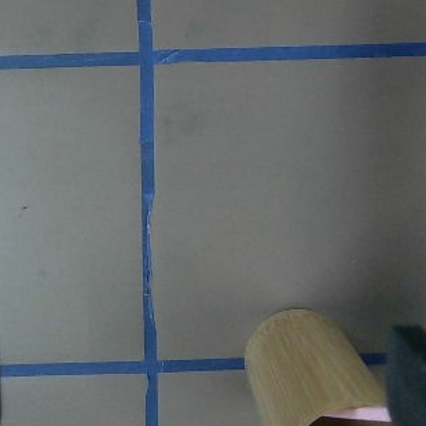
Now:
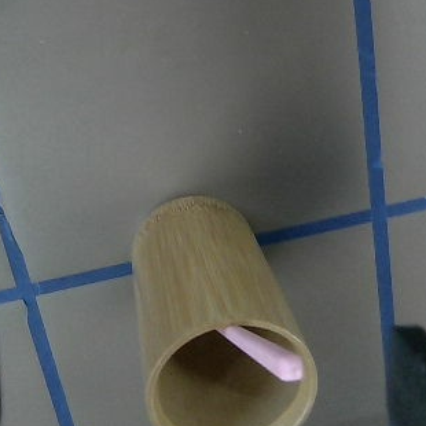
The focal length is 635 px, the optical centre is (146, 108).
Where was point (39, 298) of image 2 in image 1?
[160, 375]
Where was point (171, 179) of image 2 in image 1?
[291, 291]
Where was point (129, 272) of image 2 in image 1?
[242, 367]
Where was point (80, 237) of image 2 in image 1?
[207, 326]
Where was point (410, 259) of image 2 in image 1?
out of view
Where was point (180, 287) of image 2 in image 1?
[312, 374]
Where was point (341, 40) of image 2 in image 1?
out of view
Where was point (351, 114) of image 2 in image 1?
out of view
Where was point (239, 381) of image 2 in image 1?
out of view
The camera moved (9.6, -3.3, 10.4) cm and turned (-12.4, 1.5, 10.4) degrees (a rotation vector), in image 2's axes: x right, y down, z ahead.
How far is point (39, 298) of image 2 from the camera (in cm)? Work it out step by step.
Match in image 1: (160, 375)
Lens distortion: small
With the camera's turn undone = (160, 375) rotated by (12.4, -1.5, -10.4) degrees = (176, 220)
Shift in x = 176 − 39 = 137 px
Pixels from centre = 176 − 146 = 30 px
Depth = (focal length × move right − pixels from centre × move ahead) / shift = (635 × 9.6 − 30 × 10.4) / 137 = (6096 − 312) / 137 = 5784 / 137 = 42.2 cm
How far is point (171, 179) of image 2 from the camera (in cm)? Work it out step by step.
Match in image 1: (291, 291)
Lens distortion: small
With the camera's turn undone = (291, 291) rotated by (12.4, -1.5, -10.4) degrees = (286, 123)
Shift in x = 286 − 171 = 115 px
Pixels from centre = 286 − 146 = 140 px
Depth = (focal length × move right − pixels from centre × move ahead) / shift = (635 × 9.6 − 140 × 10.4) / 115 = (6096 − 1456) / 115 = 4640 / 115 = 40.3 cm
